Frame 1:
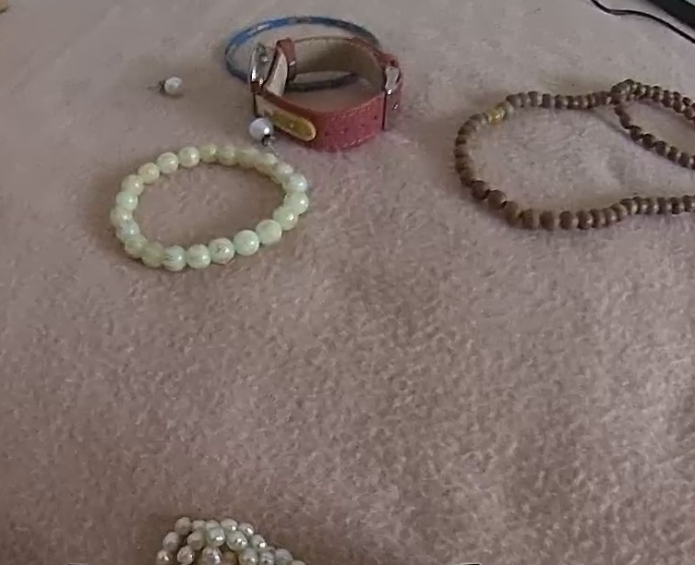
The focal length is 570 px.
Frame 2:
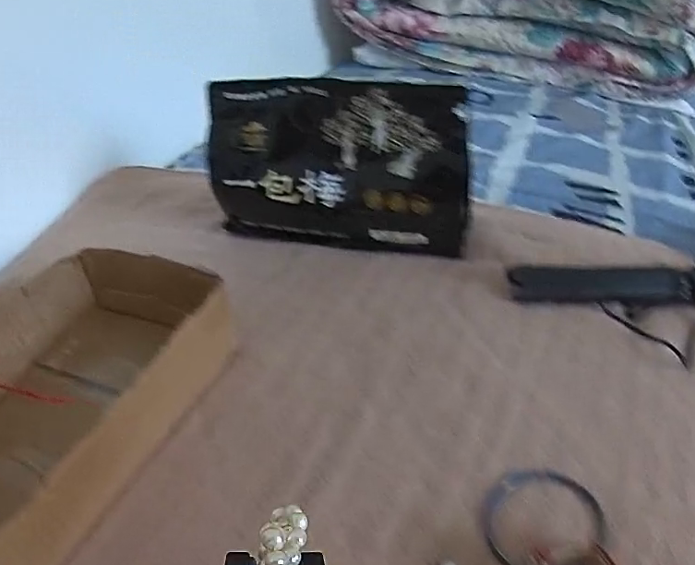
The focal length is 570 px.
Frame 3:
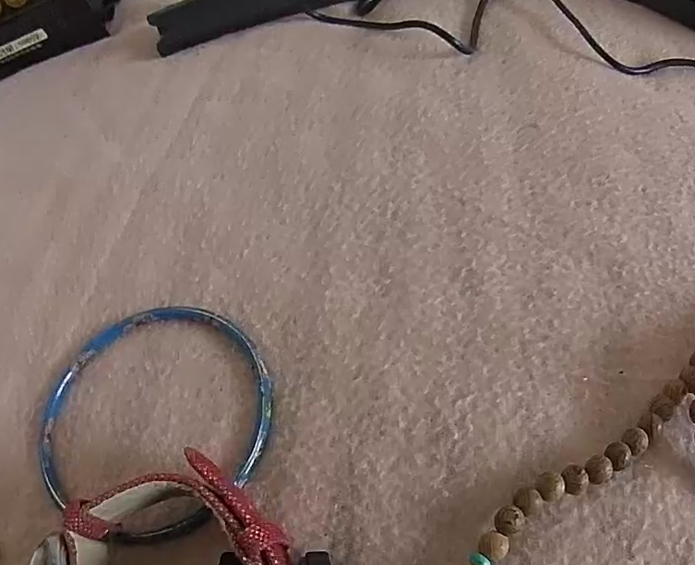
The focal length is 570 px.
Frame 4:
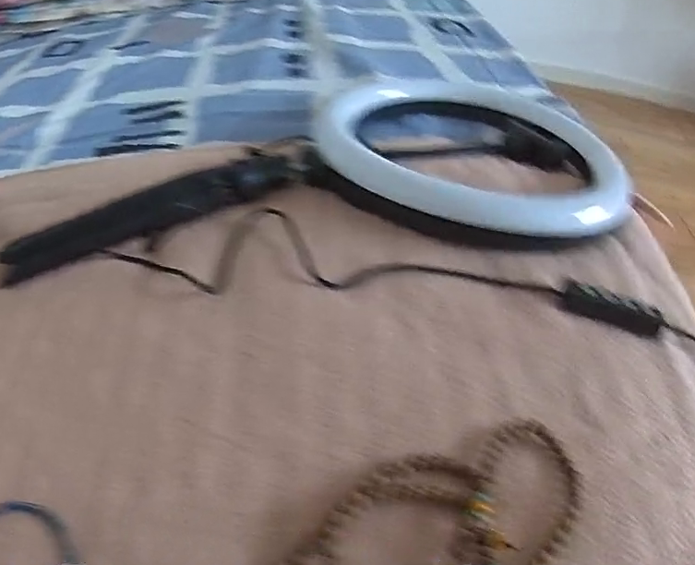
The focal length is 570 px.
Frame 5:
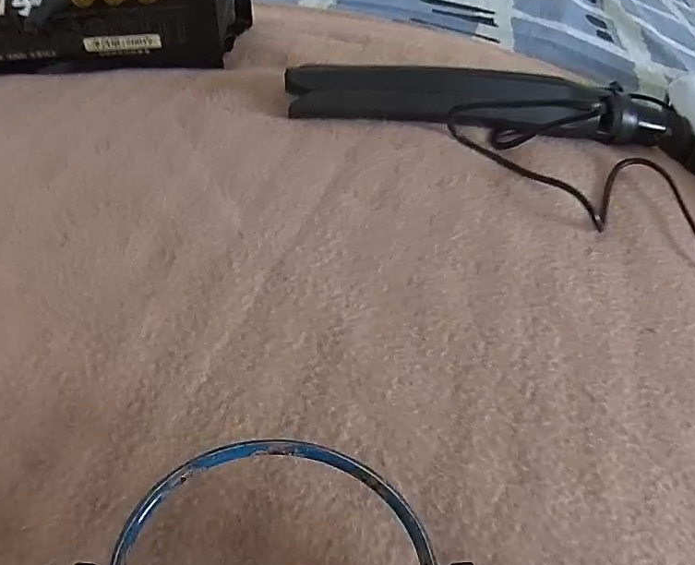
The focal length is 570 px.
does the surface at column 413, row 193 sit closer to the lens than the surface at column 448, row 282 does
No.
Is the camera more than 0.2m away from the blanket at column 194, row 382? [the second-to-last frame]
Yes.
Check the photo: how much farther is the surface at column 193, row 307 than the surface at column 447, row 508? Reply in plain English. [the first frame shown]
How much farther the surface at column 193, row 307 is than the surface at column 447, row 508 from the camera: 0.032m.
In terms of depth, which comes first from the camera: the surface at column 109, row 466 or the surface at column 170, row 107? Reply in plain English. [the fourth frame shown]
Between the surface at column 170, row 107 and the surface at column 109, row 466, the nearer to the camera turns out to be the surface at column 109, row 466.
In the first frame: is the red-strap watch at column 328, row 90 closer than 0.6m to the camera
Yes.
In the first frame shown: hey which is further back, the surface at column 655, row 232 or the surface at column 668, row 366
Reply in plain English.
Of the surface at column 655, row 232 and the surface at column 668, row 366, the one with the larger depth is the surface at column 655, row 232.
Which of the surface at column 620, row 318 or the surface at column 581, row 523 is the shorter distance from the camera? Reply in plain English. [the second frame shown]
Checking the surface at column 620, row 318 against the surface at column 581, row 523, the one with less depth is the surface at column 581, row 523.
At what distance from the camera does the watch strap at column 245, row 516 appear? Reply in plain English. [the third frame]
From the lens, the watch strap at column 245, row 516 is about 0.106m away.
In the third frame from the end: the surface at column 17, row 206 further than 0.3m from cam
No.
